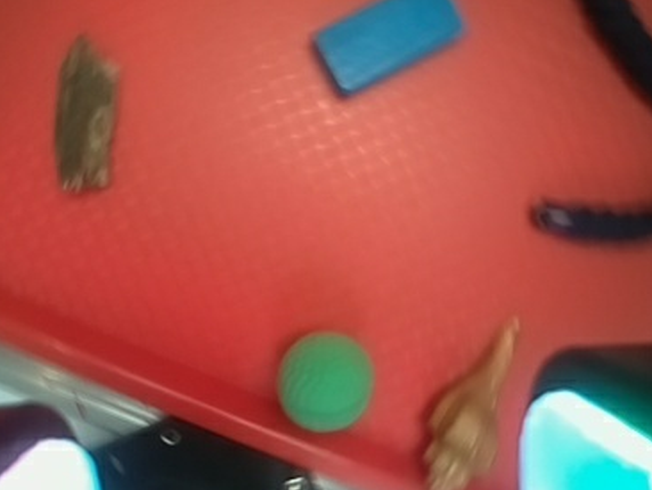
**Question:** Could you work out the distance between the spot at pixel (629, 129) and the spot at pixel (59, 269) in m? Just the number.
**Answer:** 0.273

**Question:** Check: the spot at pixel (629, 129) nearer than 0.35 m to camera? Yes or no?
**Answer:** Yes.

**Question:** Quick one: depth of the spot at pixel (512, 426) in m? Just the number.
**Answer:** 0.278

